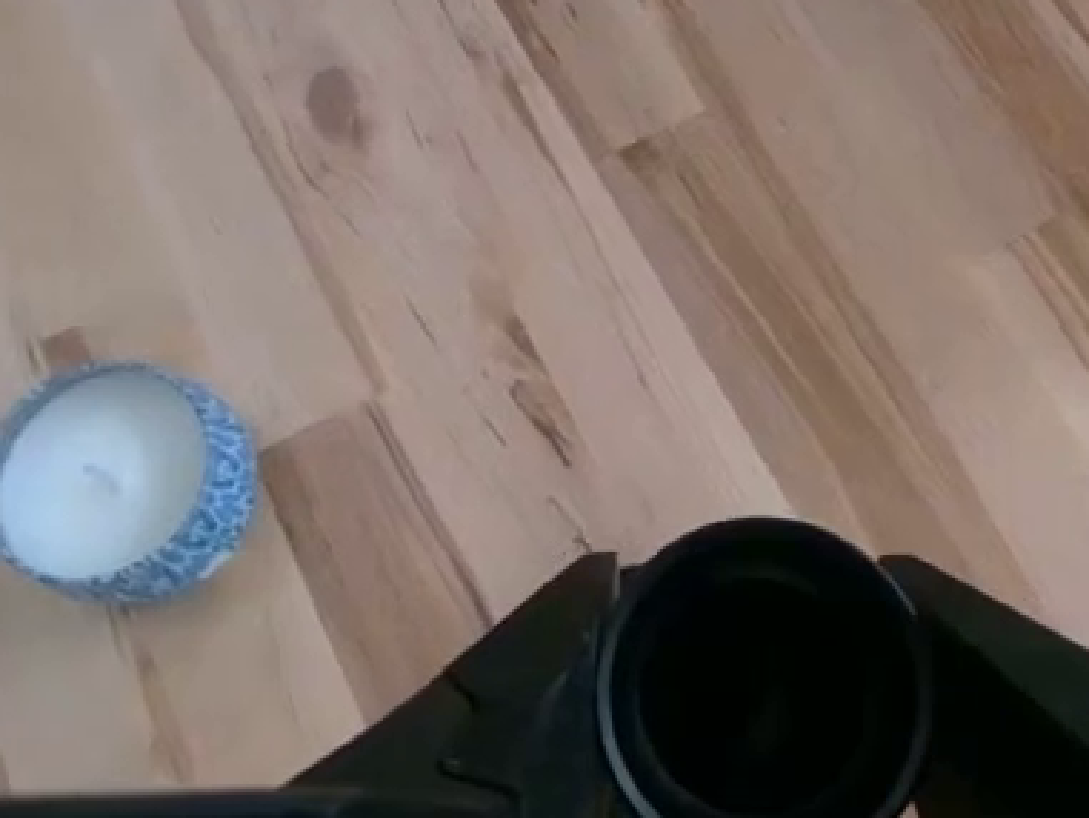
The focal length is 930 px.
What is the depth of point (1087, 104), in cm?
31.8
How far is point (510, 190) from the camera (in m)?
0.30
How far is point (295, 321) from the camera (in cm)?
28.6
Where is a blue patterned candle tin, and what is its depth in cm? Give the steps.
Location: (121, 453)
Endpoints: (80, 595), (156, 367)
Apparent size = sqrt((156 - 80)**2 + (595 - 367)**2) = 240 px
Physical size ~ 6.0 cm
Distance = focal length * physical size / apparent size = 930 * 6.0 / 240 = 23.2 cm
